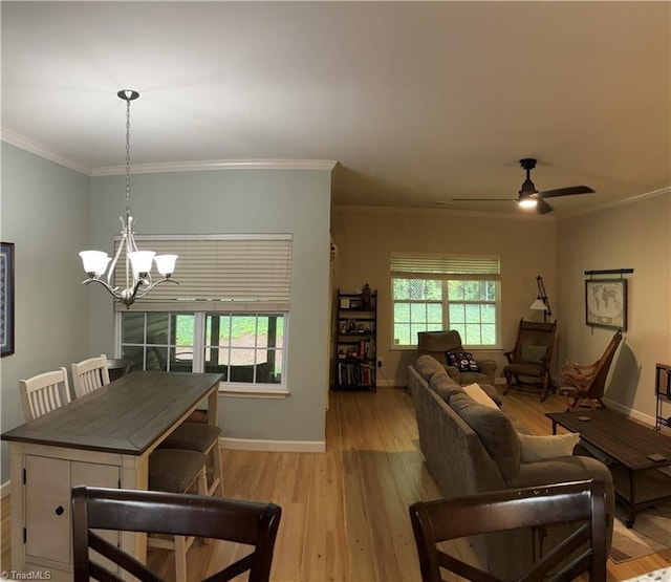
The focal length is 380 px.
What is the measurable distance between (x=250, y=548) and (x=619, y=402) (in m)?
4.83

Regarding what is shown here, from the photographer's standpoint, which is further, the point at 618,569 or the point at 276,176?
the point at 276,176

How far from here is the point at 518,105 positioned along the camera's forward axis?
90.9 inches

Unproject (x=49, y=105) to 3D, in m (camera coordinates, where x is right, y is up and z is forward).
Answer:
(-1.77, 1.15, 2.36)

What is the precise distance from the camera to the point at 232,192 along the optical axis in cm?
350

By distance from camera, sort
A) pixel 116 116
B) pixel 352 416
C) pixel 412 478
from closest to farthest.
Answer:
1. pixel 116 116
2. pixel 412 478
3. pixel 352 416

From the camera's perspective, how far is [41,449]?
1.74 metres

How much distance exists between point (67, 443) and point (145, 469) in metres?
0.36

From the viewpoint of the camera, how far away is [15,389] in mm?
2824

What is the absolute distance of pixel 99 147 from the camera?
3.07 metres

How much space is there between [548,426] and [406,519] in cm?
248

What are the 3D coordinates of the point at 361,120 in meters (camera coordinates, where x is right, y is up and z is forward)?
(0.17, 1.14, 2.55)

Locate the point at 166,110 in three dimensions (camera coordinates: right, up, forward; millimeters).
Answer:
(-1082, 1152, 2441)

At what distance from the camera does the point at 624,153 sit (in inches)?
124

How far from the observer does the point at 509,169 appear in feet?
11.8

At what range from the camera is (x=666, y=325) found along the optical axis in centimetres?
421

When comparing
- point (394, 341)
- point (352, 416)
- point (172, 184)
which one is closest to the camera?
point (172, 184)

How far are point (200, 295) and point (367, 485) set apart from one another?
7.12 ft

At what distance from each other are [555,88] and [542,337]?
4.44m

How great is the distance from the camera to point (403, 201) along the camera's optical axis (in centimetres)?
520

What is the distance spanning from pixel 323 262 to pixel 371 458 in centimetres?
178

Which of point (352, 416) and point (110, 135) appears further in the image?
point (352, 416)

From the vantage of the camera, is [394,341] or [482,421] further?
[394,341]
